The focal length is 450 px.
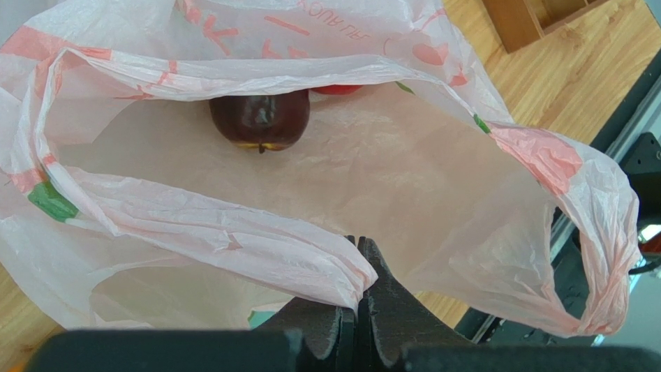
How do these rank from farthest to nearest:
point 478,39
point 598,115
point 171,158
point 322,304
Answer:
1. point 598,115
2. point 478,39
3. point 171,158
4. point 322,304

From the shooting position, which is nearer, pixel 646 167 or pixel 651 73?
pixel 646 167

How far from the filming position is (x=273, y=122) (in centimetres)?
33.1

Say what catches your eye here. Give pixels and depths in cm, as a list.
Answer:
- dark maroon fruit (260, 121): 32.8 cm

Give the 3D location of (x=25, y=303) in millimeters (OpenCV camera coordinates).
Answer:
(-208, 80, 320)

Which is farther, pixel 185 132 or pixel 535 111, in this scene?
pixel 535 111

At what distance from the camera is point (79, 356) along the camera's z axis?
3.3cm

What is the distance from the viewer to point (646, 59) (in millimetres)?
584

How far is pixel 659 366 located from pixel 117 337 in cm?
3.9

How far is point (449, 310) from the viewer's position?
0.442m

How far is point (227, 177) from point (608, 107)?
480 mm

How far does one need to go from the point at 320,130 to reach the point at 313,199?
6.0cm

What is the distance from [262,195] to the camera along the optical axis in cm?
37.2

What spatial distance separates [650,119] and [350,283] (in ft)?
2.134

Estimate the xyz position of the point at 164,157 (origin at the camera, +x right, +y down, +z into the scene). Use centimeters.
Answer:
(-12.6, -2.2, 35.4)

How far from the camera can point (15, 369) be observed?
0.289m

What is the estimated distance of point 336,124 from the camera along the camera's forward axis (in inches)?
15.56

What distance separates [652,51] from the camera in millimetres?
591
